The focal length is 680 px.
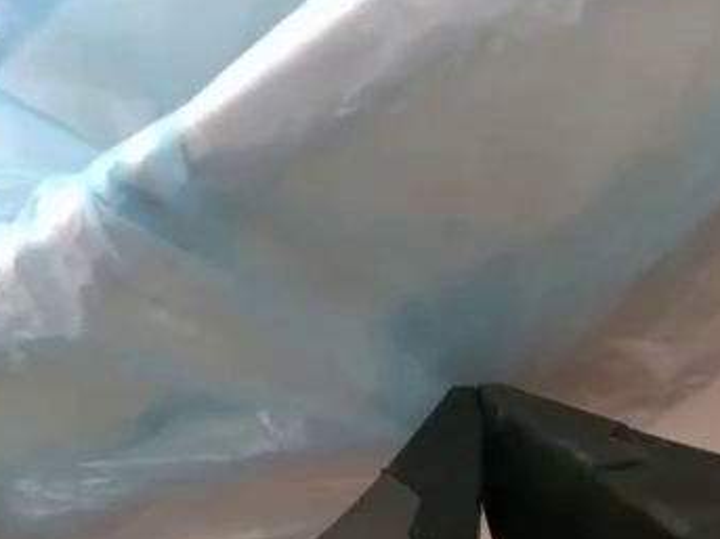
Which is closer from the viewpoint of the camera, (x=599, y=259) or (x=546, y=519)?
(x=546, y=519)

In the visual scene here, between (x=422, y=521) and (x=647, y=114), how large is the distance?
0.249 ft

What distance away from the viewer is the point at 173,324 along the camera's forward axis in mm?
111

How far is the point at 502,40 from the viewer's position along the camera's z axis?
0.10m

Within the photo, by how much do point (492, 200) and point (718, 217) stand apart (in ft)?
0.14

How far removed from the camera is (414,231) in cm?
11.0

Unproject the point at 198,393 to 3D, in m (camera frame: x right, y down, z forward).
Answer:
(-0.027, 0.021, 0.116)

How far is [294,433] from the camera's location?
0.386 feet

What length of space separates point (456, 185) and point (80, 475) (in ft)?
0.27

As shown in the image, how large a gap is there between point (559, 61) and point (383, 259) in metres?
0.04

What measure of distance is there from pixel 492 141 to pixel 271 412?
58 millimetres

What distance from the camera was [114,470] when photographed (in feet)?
0.39

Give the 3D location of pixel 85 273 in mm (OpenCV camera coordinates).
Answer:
(-42, 1, 109)

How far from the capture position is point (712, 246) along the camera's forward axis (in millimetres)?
120

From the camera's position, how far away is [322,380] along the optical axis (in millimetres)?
116

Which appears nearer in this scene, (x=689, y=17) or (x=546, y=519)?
(x=546, y=519)

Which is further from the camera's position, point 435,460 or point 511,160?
point 511,160

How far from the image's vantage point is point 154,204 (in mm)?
104

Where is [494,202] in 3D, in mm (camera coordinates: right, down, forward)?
(22, -11, 108)

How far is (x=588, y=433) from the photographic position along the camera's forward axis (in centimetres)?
7.6

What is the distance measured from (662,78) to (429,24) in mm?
39
